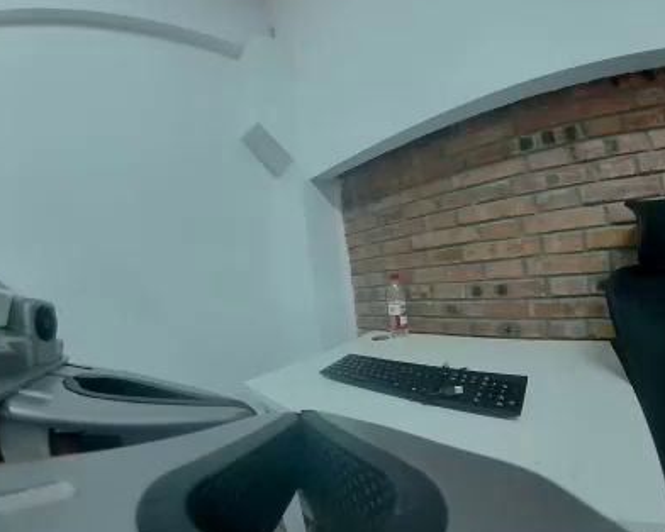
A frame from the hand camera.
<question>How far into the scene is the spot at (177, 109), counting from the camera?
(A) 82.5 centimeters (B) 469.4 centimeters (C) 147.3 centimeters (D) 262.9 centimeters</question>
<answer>(A)</answer>
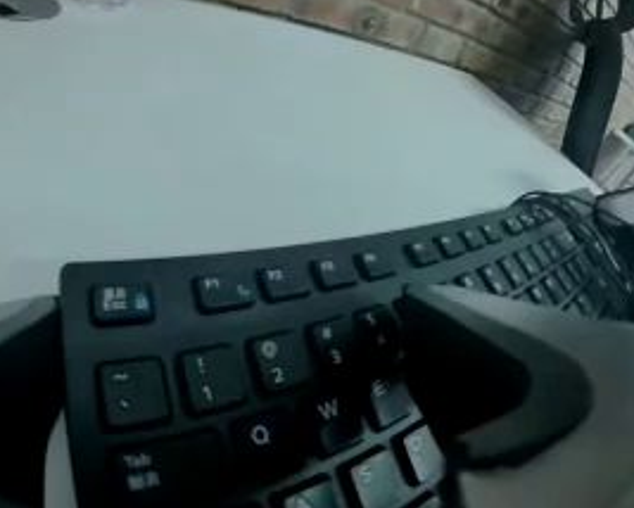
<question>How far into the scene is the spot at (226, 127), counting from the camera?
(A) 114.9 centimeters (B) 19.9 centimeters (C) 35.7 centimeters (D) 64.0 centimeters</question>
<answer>(B)</answer>
